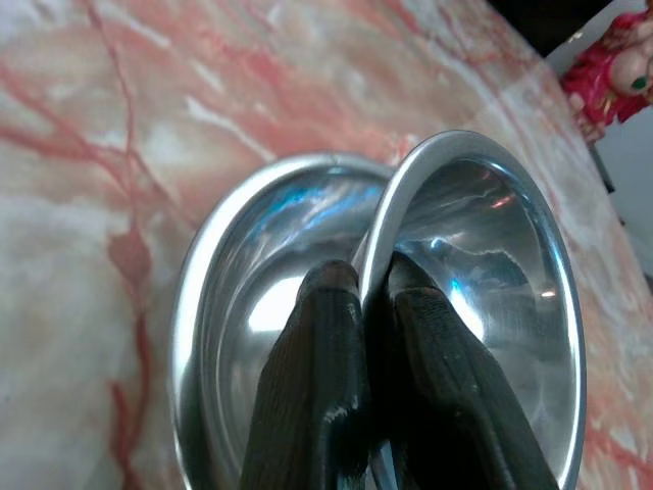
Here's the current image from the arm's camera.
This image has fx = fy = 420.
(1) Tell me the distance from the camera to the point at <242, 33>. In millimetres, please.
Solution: 257 mm
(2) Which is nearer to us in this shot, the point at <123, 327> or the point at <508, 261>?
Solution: The point at <123, 327>
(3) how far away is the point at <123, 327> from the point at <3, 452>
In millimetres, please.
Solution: 43 mm
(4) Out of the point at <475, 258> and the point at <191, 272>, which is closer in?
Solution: The point at <191, 272>
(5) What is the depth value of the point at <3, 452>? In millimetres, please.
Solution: 106 mm
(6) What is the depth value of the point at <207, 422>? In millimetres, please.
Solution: 100 mm
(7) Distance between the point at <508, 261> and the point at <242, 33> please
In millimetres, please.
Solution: 210 mm
